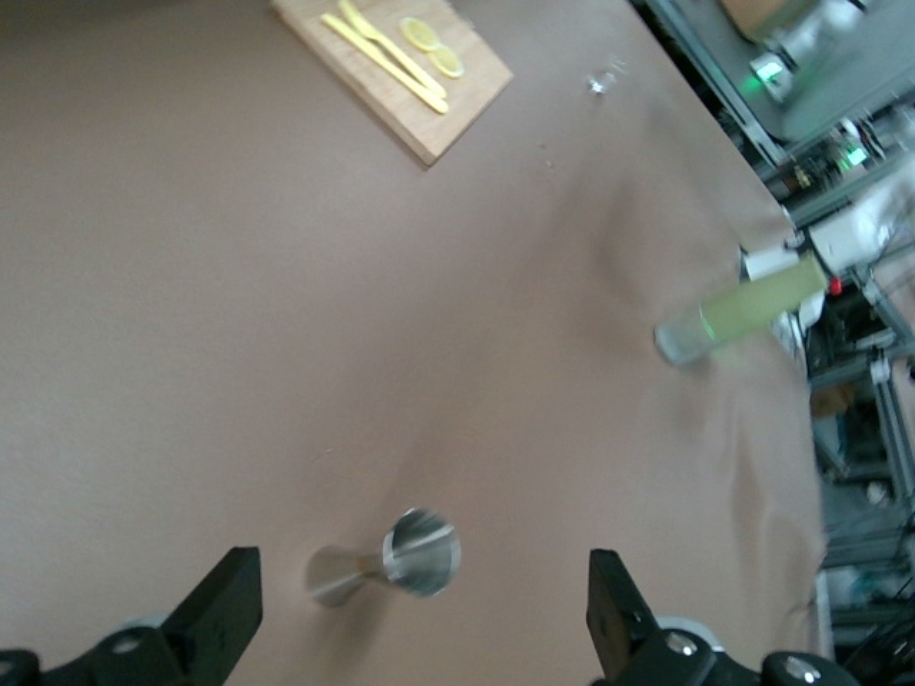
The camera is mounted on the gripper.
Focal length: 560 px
tip-to-jigger offset: Left: 1.5 cm, down: 7.1 cm, forward: 14.4 cm.
